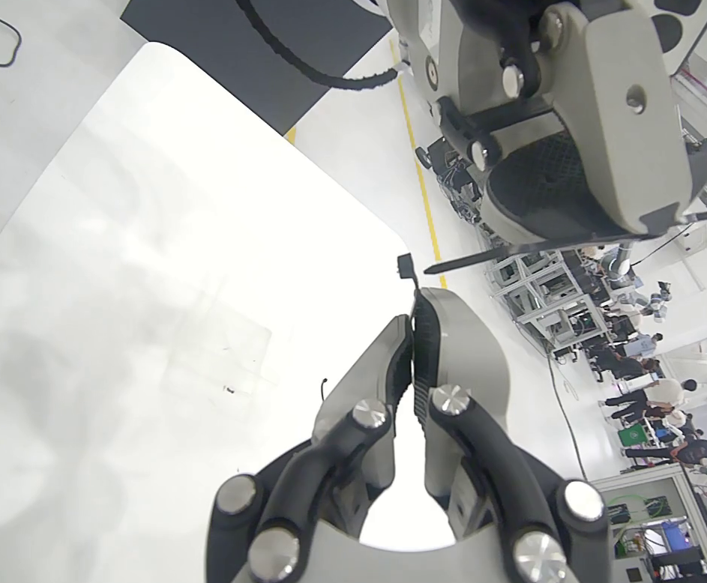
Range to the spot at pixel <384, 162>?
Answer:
3185 mm
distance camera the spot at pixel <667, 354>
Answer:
4404 mm
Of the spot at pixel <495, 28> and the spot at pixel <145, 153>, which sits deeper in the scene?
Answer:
the spot at pixel <145, 153>
